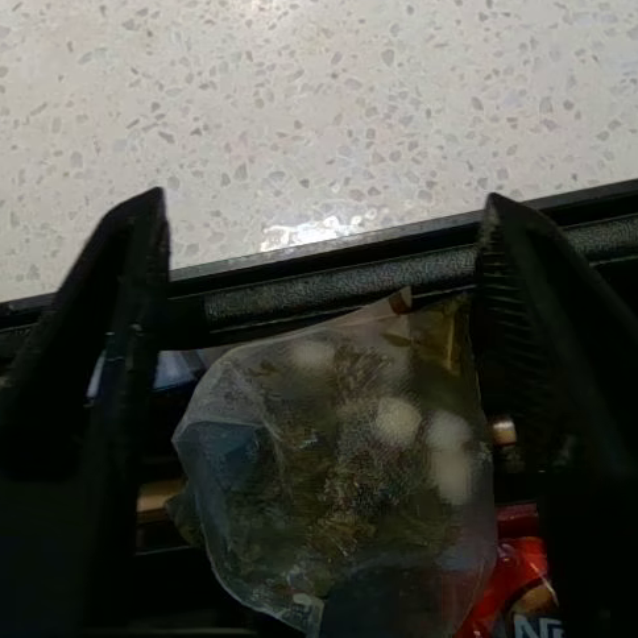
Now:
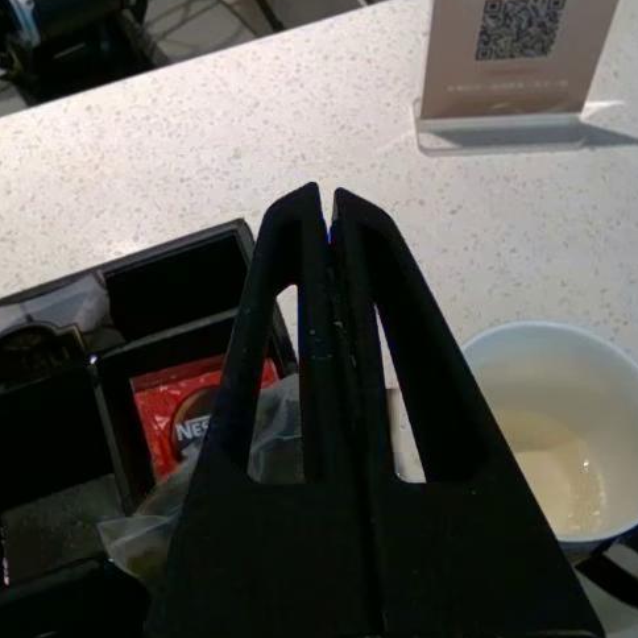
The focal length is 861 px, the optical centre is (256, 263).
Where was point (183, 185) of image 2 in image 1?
out of view
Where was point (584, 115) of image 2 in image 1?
out of view
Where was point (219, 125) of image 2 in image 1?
out of view
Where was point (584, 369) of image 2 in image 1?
out of view
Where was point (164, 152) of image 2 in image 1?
out of view
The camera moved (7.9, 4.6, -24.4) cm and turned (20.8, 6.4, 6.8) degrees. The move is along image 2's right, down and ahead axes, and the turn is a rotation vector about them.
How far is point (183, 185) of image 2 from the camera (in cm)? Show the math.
Same point in image 1: out of view, so can't triangulate
Estimated depth ≈ 53.3 cm
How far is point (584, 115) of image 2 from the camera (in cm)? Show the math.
Same point in image 1: out of view, so can't triangulate
Estimated depth ≈ 53.5 cm
